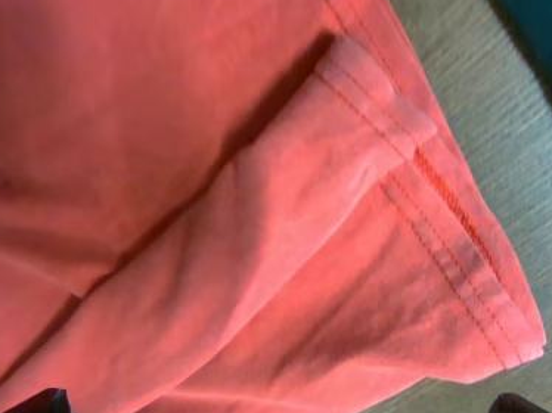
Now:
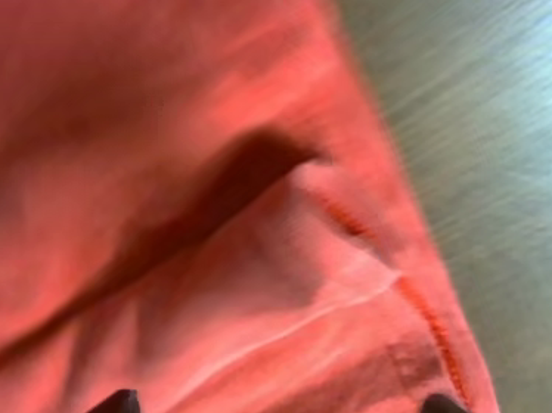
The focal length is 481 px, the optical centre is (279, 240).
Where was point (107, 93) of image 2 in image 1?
[148, 166]
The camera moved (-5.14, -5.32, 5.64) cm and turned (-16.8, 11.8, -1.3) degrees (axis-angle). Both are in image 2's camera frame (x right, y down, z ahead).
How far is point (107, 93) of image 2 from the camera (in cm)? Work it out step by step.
Same point in image 1: (148, 166)
Lens distortion: small
Corrected for the turn = (148, 166) rotated by (16.8, -11.8, 1.3) degrees = (16, -10)
Parallax in y = -10 - 93 = -103 px
Pixels from centre = -10 - 240 = -250 px
Depth = (focal length · move down - pixels from centre · move ahead) / parallax = (481 · (-5.32) - (-250) · 5.64) / (-103) = (-2558.92 - (-1410)) / (-103) = -1148.92 / (-103) = 11.2 cm
